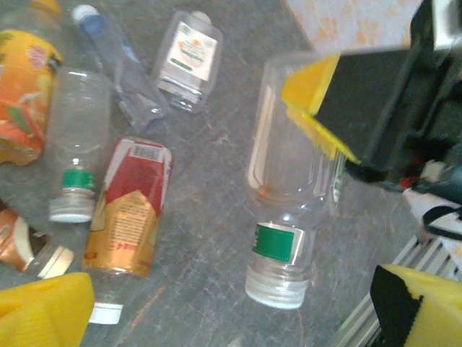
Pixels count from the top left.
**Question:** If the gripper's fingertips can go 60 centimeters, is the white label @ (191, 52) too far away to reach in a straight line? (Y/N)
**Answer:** N

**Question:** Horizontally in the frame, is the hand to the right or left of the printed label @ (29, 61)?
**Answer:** right

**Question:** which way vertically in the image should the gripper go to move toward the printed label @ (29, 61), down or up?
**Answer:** up

